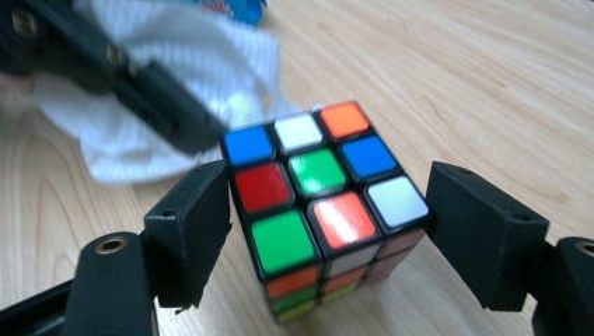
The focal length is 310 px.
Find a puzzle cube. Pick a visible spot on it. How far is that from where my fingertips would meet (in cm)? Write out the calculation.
Where the fingertips would meet: pixel (320, 191), depth ≈ 11.2 cm
Puzzle cube: pixel (335, 214), depth ≈ 7.9 cm
Ahead = object depth - fingertip depth = 7.9 - 11.2 = -3.3 cm
Right of the fingertips ≈ 0.1 cm
Down from the fingertips ≈ 0.4 cm
Total distance = sqrt(ahead^2 + right^2 + down^2) = sqrt((-3.3)^2 + 0.1^2 + 0.4^2) = 3.3 cm
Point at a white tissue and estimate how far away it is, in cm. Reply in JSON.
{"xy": [217, 53], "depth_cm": 11.9}
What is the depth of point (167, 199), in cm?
7.0
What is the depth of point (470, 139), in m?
0.182
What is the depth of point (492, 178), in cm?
16.5
